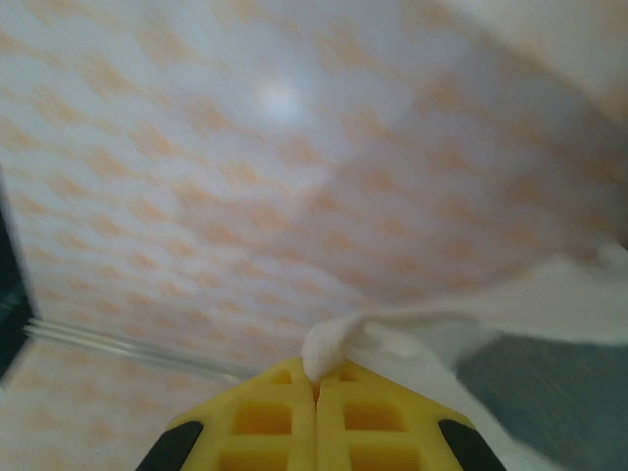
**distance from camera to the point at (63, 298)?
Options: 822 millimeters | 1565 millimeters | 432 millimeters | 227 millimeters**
822 millimeters

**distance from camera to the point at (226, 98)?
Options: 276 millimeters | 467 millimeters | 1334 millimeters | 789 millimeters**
467 millimeters

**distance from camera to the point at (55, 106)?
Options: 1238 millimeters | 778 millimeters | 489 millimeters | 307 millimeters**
489 millimeters

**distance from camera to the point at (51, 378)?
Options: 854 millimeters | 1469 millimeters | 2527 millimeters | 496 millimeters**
854 millimeters

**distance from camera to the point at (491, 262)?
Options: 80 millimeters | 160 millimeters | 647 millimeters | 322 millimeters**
647 millimeters

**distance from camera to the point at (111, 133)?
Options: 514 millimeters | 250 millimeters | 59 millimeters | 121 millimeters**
514 millimeters

